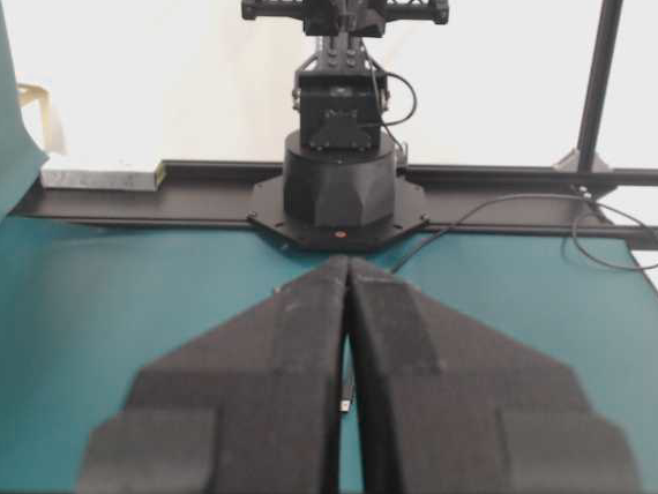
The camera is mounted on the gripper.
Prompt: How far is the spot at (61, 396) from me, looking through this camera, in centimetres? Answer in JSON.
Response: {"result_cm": 56.1}

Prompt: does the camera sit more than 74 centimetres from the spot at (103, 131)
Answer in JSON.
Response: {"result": true}

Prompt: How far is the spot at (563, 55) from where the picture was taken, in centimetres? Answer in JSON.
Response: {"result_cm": 94.5}

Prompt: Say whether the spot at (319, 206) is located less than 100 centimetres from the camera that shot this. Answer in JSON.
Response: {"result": true}

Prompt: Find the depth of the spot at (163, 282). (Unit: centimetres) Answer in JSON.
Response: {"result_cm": 70.1}

